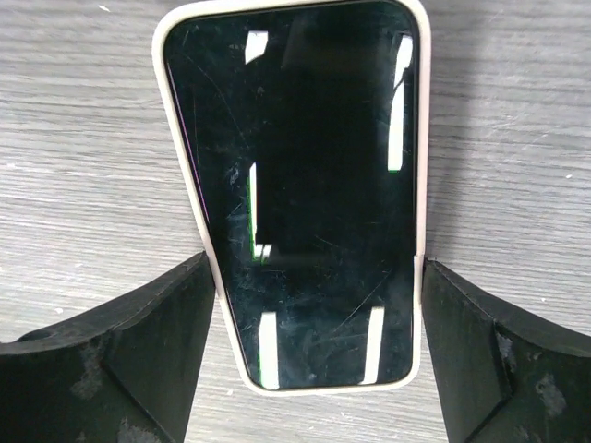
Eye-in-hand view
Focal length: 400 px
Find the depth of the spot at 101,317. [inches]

3.7 inches

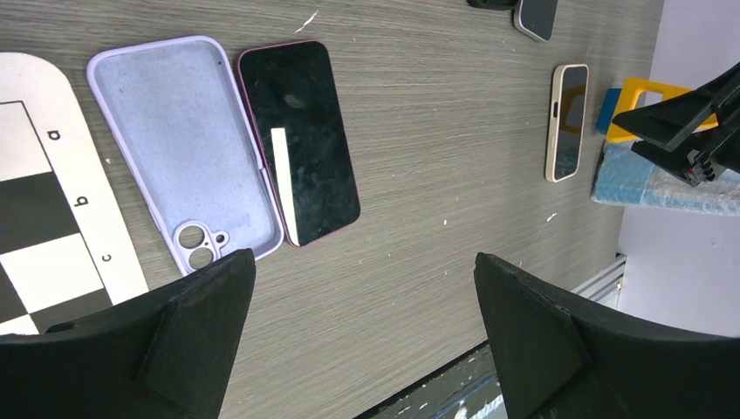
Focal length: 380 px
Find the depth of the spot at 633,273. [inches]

31.0 inches

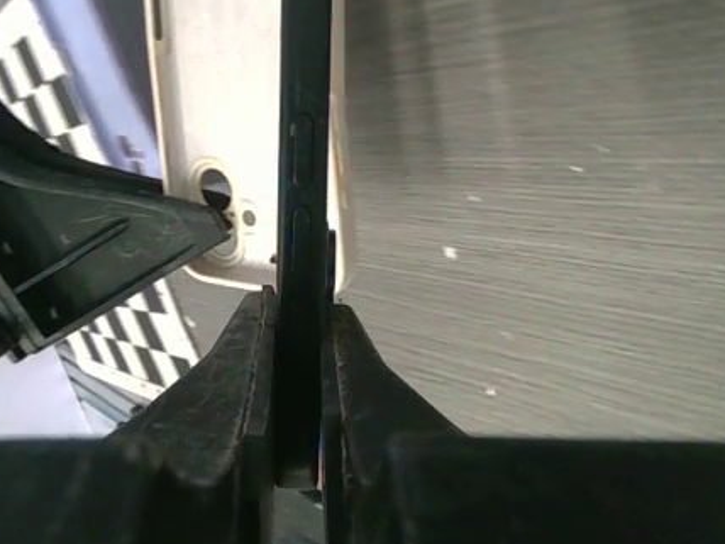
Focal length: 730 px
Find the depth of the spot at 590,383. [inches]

10.4 inches

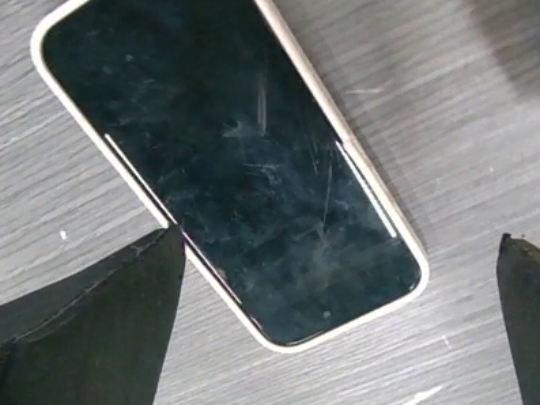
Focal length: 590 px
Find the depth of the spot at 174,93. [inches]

7.9 inches

